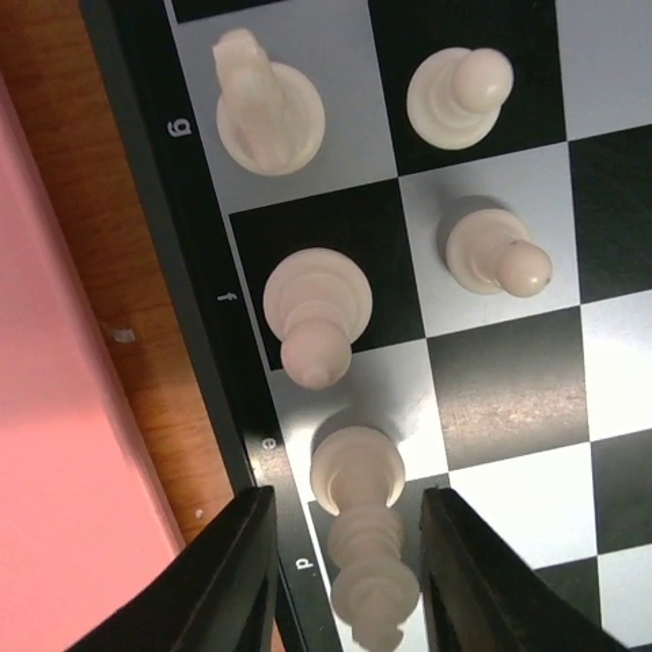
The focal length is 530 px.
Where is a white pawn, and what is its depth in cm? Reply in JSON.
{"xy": [462, 87], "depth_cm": 7.2}
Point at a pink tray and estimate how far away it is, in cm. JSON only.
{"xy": [45, 526], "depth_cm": 13.0}
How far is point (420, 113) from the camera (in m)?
0.089
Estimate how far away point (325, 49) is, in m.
0.089
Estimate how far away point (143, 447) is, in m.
0.117
